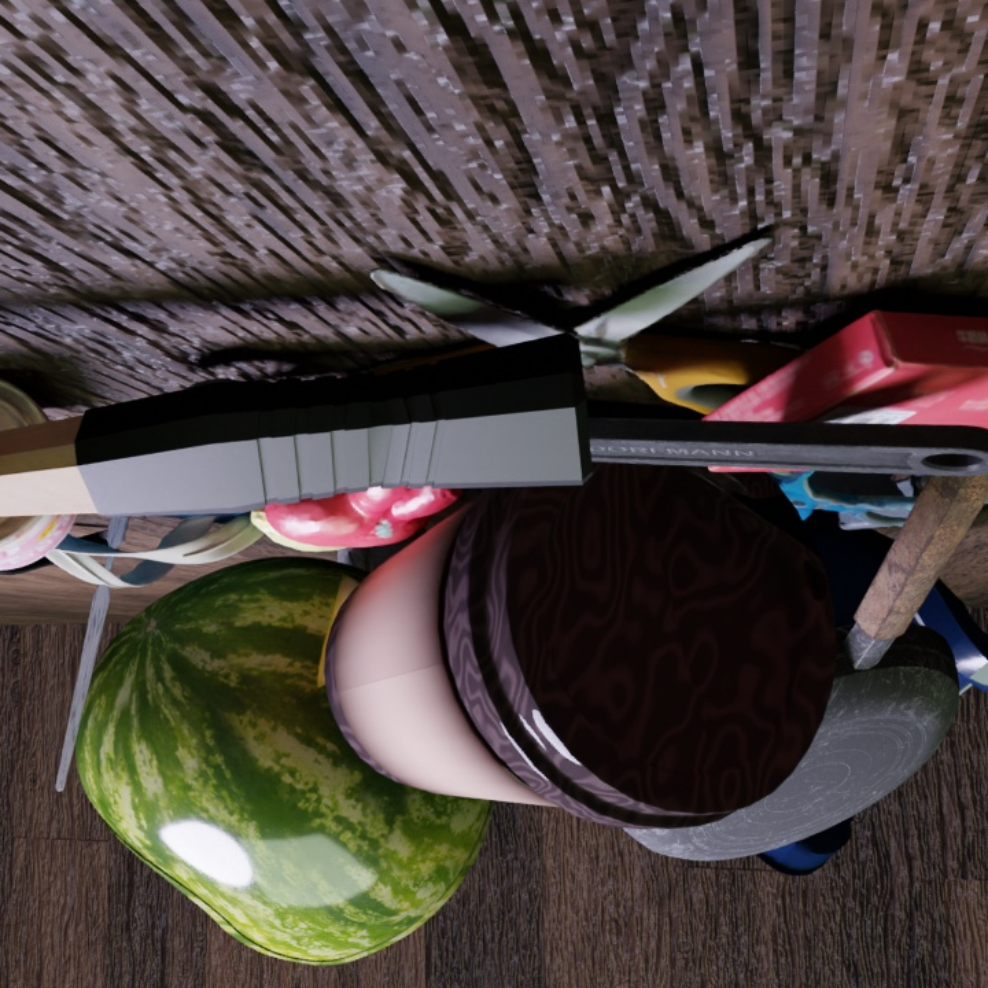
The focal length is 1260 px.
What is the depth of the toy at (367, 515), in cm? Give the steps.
Opposite edges: (252, 520), (458, 496)
Actual size across the view ~ 10.6 cm
Size in the image = sqrt((458 - 252)**2 + (520 - 496)**2) = 207 px
Depth = focal length * actual size / size in the image = 1260 * 10.6 / 207 = 64.5 cm
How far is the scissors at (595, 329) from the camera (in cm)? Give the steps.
Opposite edges: (371, 280), (773, 239)
Actual size across the view ~ 13.6 cm
Size in the image = sqrt((773 - 371)**2 + (280 - 239)**2) = 404 px
Depth = focal length * actual size / size in the image = 1260 * 13.6 / 404 = 42.4 cm
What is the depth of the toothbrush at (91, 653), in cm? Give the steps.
Opposite edges: (119, 517), (62, 791)
Actual size across the view ~ 16.7 cm
Size in the image = sqrt((119 - 62)**2 + (791 - 517)**2) = 280 px
Depth = focal length * actual size / size in the image = 1260 * 16.7 / 280 = 75.2 cm
